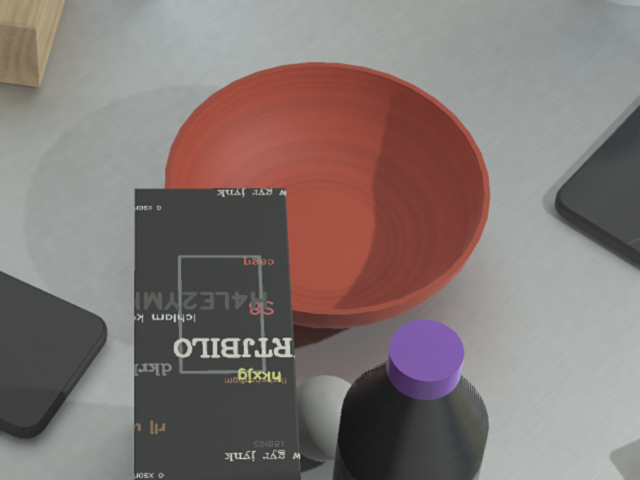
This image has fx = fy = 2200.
Q: What's the camera's distance to the bowl @ (346,183)? Round it.
A: 1.13 m.
Q: What's the camera's distance to the bottle @ (413,413)? Round it.
A: 0.88 m.
Q: What's the camera's distance to pixel (125,376)? Round it.
A: 1.06 m.
Q: What's the camera's distance to pixel (574,53)? Round it.
A: 1.20 m.
Q: What's the camera's distance to pixel (398,425)? Round it.
A: 0.89 m.
